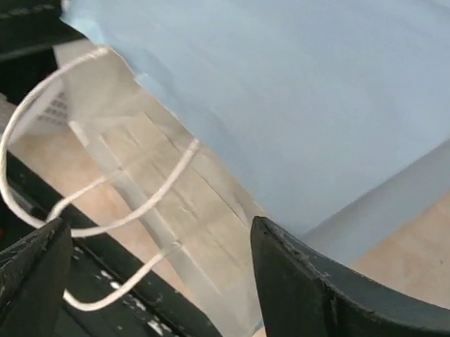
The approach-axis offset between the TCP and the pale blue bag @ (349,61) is 97 millimetres.
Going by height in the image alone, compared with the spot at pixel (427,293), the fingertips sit higher.
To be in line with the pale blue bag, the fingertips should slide 94 millimetres right.
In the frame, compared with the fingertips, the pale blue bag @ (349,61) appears higher.
